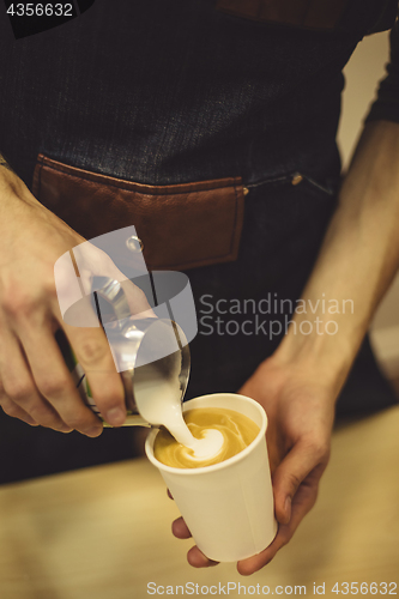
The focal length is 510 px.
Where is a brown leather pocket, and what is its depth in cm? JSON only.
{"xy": [150, 212], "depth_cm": 45.2}
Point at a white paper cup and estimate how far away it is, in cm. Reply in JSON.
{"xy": [225, 490], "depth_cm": 32.7}
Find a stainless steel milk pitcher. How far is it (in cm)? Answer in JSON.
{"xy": [135, 355], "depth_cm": 30.2}
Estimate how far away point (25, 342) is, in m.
0.303
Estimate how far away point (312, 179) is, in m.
0.536
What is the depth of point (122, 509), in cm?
45.5
